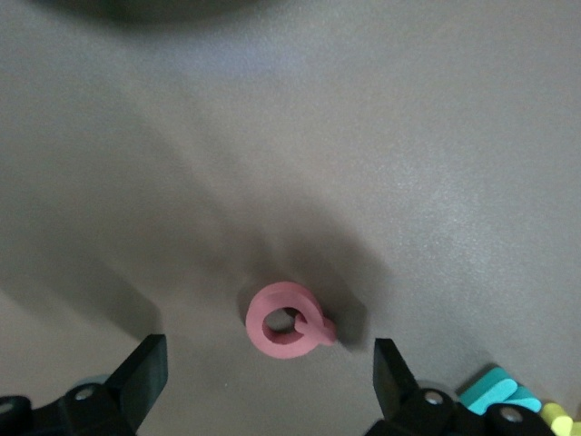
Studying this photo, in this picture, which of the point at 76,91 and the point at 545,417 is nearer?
the point at 76,91

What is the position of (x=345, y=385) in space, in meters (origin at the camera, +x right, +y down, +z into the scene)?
(0.024, 0.076, 0.163)

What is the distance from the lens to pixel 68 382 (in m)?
0.16

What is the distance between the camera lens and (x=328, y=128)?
13.0cm

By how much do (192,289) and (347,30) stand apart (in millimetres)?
117

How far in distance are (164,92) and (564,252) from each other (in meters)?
0.17

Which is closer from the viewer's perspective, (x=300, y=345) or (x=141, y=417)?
(x=141, y=417)

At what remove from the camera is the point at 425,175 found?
0.14 metres

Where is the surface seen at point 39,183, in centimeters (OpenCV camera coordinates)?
(-10.0, -1.5, 13.7)

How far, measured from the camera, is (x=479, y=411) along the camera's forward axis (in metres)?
0.16

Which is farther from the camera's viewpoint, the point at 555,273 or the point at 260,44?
the point at 555,273

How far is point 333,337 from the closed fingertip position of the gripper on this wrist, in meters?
0.03

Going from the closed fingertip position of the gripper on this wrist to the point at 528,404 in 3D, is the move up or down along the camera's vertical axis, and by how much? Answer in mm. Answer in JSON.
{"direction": "down", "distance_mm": 19}

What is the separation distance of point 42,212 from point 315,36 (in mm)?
126

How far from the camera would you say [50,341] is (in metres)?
0.16

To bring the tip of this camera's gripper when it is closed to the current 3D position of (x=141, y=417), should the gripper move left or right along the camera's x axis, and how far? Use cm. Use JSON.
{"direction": "left", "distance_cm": 4.5}

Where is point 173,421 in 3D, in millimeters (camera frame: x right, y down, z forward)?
(-58, 97, 170)

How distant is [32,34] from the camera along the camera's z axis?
12.2 centimetres

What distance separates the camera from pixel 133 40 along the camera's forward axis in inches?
4.79

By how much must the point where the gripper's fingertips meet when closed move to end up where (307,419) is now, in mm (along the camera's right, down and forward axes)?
(17, 33, 4)

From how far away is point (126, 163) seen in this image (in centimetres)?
13.4

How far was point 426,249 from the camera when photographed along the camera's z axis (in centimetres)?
14.4

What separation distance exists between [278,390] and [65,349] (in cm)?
9.9

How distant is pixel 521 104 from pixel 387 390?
11.5cm

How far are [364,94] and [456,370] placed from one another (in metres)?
0.13
